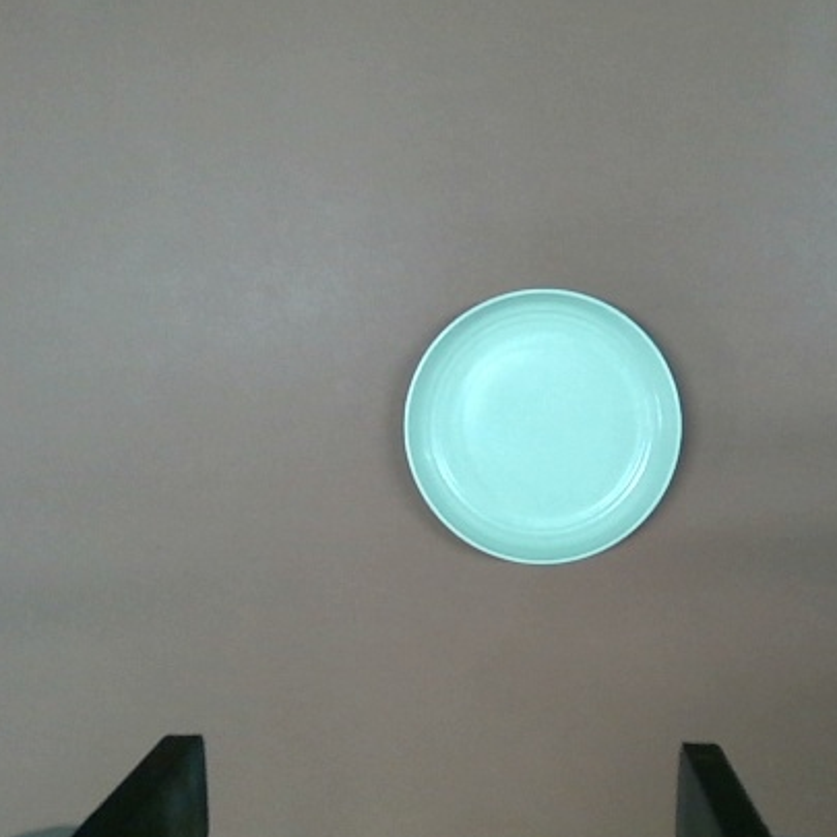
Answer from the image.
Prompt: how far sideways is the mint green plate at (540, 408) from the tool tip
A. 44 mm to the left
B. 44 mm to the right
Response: B. 44 mm to the right

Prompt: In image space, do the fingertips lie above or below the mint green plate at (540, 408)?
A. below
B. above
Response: A. below

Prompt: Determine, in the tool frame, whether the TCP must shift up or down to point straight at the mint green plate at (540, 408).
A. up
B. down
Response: A. up

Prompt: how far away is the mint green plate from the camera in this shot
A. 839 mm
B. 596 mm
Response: B. 596 mm

